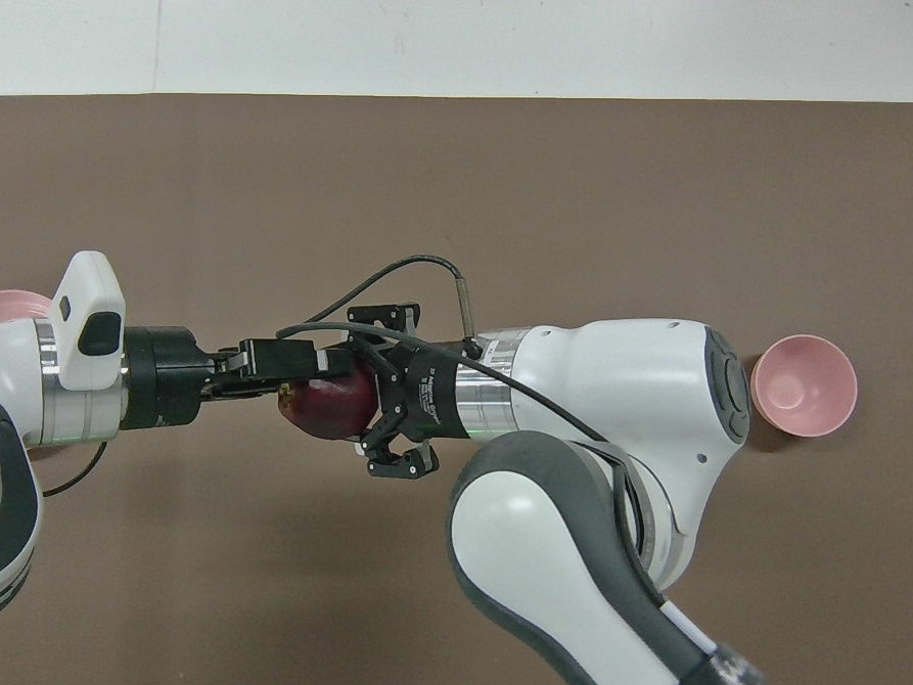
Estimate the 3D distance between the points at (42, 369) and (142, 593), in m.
0.47
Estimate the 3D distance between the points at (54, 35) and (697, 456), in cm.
99.1
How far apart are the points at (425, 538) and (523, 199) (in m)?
0.45
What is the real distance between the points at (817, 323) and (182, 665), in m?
0.89
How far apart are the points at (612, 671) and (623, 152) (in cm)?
75.3
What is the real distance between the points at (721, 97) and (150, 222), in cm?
76.7
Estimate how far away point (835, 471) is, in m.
0.86
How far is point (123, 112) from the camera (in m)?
0.93
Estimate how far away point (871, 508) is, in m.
0.86
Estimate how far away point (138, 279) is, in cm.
88.9
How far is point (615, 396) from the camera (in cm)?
41.8
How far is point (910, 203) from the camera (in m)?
0.92
